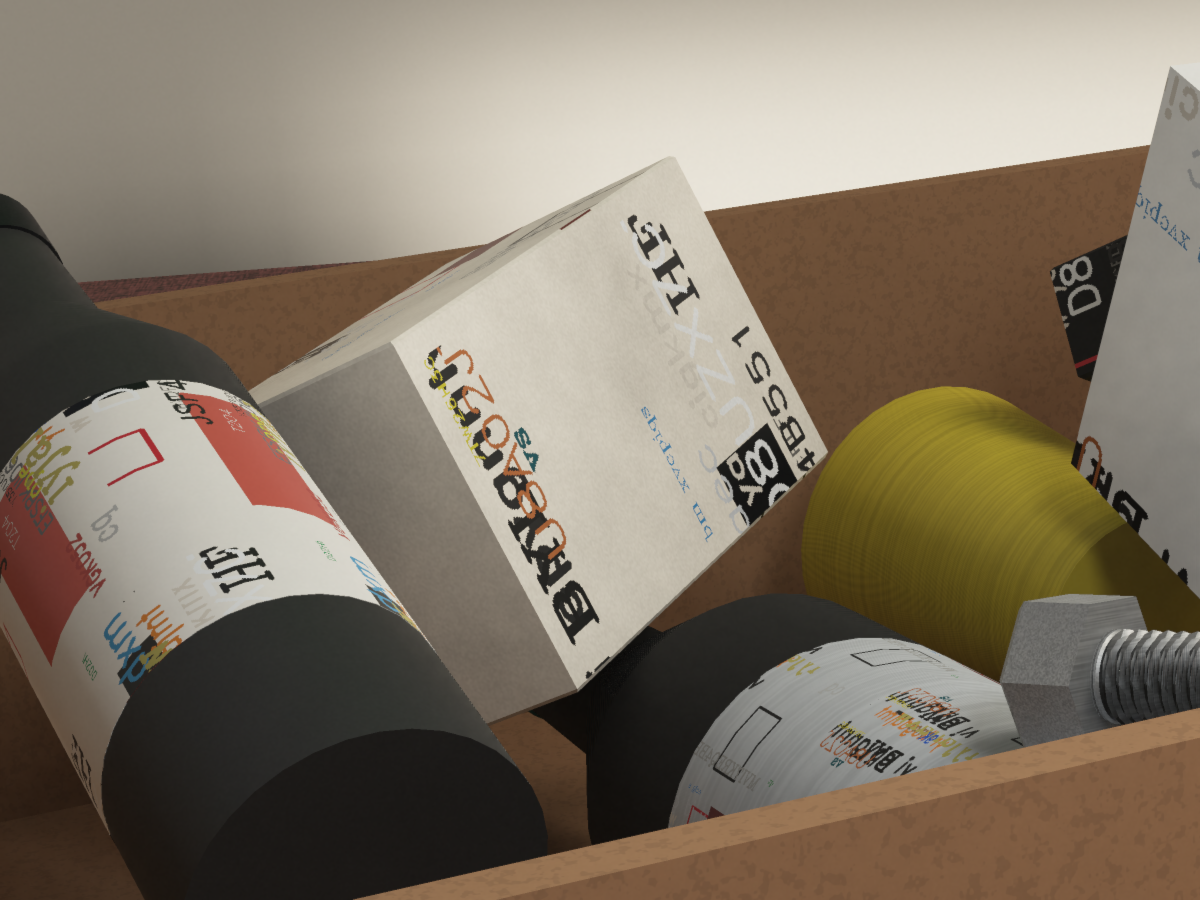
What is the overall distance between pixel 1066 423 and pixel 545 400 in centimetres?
26.5

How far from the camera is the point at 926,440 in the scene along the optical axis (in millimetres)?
783

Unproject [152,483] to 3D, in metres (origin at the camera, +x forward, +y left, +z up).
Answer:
(0.553, 0.075, -0.006)

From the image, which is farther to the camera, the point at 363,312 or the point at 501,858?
the point at 363,312

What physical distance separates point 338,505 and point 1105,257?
0.720ft

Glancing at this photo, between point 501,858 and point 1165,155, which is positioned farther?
point 1165,155

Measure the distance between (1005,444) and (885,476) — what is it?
0.099ft

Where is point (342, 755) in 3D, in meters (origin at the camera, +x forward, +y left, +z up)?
(0.491, 0.038, -0.045)

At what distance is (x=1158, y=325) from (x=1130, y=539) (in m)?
0.07

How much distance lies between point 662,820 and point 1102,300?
0.693 feet

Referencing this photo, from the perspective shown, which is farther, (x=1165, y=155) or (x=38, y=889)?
(x=38, y=889)

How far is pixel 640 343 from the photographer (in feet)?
2.24

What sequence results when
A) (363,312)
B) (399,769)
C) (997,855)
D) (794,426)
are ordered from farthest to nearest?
(363,312) → (794,426) → (399,769) → (997,855)

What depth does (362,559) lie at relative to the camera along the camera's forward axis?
1.807 feet

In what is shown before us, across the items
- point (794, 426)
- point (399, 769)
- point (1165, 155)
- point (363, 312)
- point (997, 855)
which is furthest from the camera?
point (363, 312)

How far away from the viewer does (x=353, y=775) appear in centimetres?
49.4

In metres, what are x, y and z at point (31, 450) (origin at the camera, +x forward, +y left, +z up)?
(0.575, 0.099, 0.000)

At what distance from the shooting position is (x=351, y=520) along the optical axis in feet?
2.07

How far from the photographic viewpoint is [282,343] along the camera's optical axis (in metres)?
0.78

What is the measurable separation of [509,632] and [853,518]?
18.1 cm

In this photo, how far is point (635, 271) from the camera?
69.0 centimetres

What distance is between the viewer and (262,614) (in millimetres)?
519

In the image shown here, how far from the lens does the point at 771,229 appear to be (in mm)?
828
